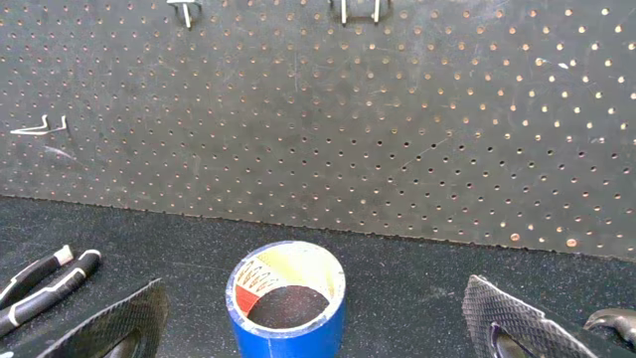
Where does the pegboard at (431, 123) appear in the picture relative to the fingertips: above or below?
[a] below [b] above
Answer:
[b] above
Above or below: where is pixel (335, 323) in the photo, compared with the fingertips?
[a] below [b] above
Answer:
[a] below
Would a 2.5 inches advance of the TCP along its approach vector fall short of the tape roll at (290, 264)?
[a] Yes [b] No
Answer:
[a] Yes
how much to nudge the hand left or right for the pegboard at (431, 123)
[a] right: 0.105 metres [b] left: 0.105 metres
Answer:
[a] right: 0.105 metres
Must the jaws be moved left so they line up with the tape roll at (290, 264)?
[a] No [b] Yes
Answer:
[b] Yes
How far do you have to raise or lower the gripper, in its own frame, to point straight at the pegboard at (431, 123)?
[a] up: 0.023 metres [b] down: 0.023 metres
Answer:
[b] down: 0.023 metres
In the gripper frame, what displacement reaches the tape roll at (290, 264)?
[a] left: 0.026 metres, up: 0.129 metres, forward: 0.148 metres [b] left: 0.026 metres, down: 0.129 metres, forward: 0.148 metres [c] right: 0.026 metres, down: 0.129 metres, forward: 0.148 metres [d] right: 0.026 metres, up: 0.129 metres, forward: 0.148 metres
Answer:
[b] left: 0.026 metres, down: 0.129 metres, forward: 0.148 metres
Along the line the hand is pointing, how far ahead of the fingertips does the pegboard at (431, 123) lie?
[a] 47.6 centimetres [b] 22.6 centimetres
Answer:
[b] 22.6 centimetres
